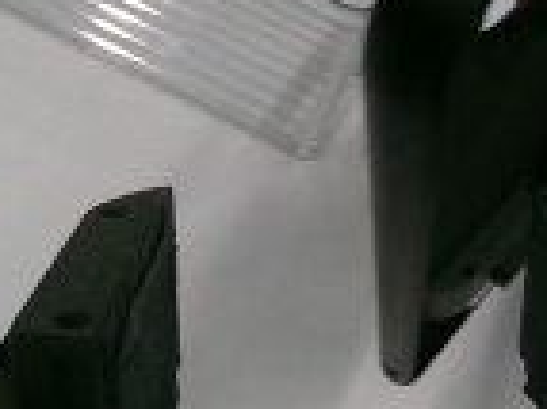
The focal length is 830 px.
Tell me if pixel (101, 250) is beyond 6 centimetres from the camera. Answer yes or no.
yes
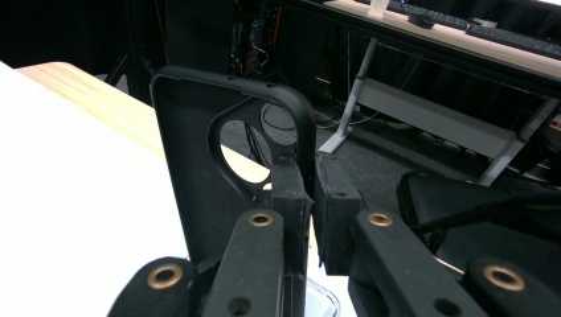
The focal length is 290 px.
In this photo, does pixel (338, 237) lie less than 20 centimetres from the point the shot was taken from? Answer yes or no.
yes
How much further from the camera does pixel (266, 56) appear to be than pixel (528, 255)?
131.5 centimetres
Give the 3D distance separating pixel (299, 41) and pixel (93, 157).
166.6 centimetres
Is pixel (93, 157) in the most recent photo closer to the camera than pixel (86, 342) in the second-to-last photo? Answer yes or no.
no
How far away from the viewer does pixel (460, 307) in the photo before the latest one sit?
20.6 centimetres
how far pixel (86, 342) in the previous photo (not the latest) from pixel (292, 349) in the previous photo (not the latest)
20.6 centimetres
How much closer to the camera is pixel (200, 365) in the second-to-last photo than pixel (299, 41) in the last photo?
153.8 centimetres
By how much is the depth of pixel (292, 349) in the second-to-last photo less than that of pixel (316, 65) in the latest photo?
152.5 centimetres
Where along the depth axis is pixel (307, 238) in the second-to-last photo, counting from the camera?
30.7 centimetres
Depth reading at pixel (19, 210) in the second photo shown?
27.5 centimetres
